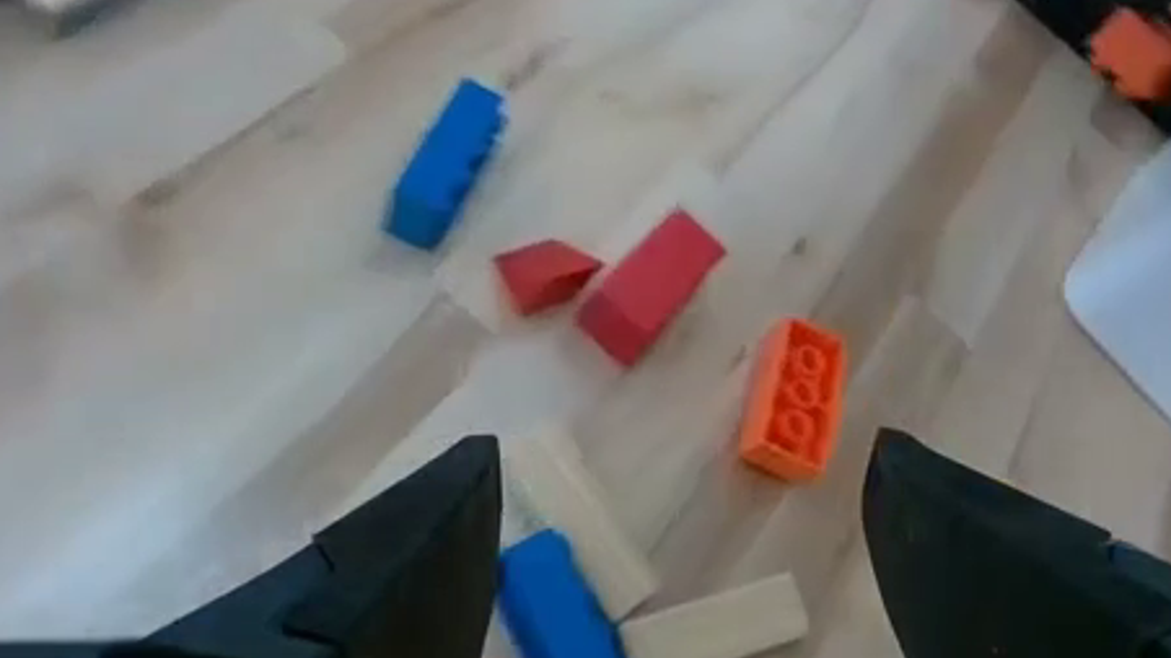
Side to side, the width of the small orange block @ (x=791, y=410) is about 4 centimetres.
